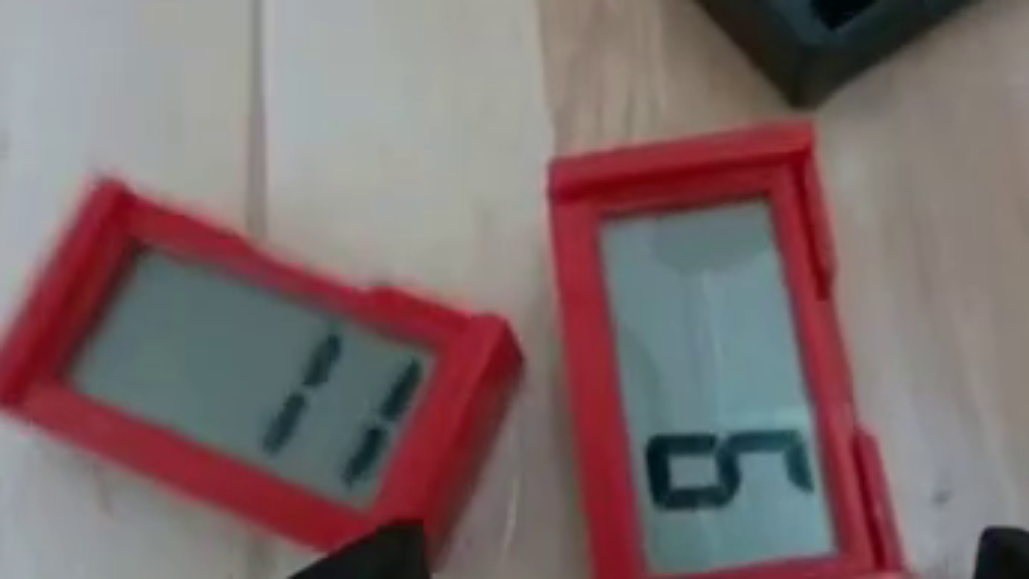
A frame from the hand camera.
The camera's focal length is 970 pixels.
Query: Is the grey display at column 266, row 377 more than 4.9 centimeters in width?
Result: no
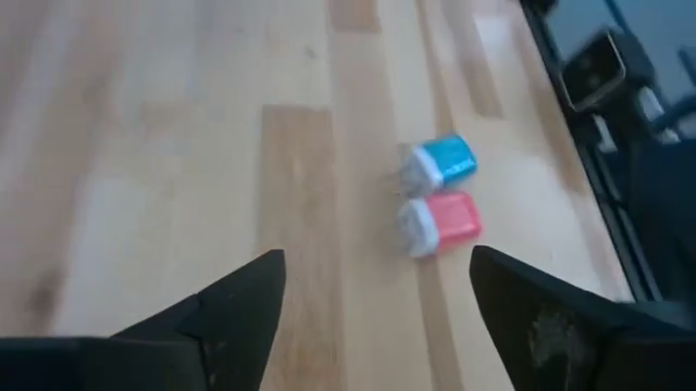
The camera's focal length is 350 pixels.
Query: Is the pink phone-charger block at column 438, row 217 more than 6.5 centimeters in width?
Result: no
